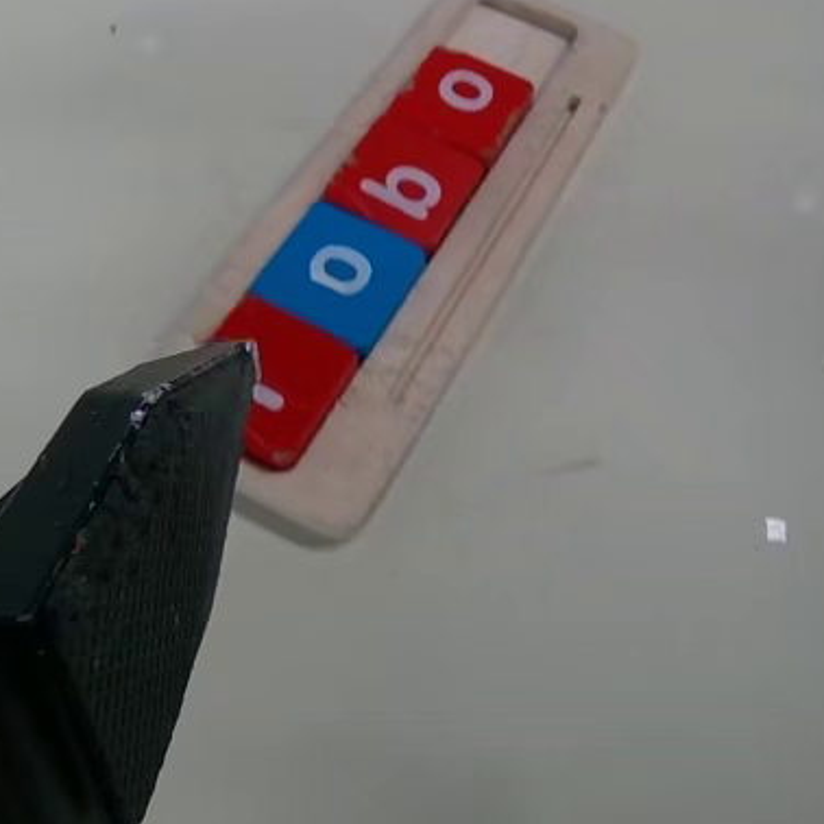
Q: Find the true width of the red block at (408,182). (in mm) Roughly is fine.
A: 31mm.
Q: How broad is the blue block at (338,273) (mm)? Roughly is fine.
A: 30mm.
